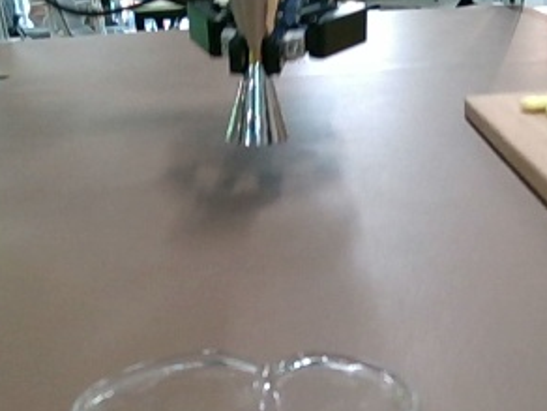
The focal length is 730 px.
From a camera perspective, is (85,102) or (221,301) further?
(85,102)

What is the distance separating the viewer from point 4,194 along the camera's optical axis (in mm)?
544

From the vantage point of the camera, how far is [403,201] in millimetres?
447

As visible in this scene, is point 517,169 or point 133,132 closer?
point 517,169

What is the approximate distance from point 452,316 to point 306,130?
0.365m

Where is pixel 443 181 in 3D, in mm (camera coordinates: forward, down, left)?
(480, -16, -114)

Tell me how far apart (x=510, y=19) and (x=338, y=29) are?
100.8 centimetres

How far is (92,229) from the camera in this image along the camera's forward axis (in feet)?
1.481

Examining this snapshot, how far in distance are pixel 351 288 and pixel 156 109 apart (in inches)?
19.58

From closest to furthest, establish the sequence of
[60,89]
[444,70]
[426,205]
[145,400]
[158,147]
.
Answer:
[145,400], [426,205], [158,147], [444,70], [60,89]

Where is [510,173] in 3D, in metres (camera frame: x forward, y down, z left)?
(0.480, -0.022, -0.160)

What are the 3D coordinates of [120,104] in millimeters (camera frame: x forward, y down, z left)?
(843, -115, 172)

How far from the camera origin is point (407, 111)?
0.680 m

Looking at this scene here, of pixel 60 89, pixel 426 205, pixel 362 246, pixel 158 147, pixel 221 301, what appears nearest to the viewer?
pixel 221 301

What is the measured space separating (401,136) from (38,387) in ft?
1.282

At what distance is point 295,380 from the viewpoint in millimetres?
206

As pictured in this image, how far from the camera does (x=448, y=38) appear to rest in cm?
115.2

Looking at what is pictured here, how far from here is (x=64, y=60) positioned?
126.5 centimetres

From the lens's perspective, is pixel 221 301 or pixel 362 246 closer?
pixel 221 301

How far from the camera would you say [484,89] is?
75.5 centimetres

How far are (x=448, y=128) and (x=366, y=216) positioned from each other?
0.719 feet

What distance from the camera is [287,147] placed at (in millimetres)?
597

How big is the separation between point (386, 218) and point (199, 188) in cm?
14.9
